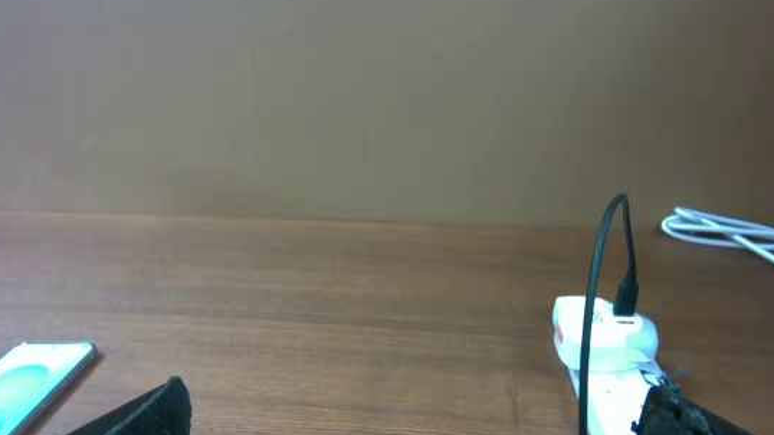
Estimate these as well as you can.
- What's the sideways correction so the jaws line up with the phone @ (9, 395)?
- I'd say 29.2cm left.
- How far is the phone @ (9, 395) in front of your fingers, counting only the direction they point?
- Close to 18.0cm.
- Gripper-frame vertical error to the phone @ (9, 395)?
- Shift 17.0cm down.
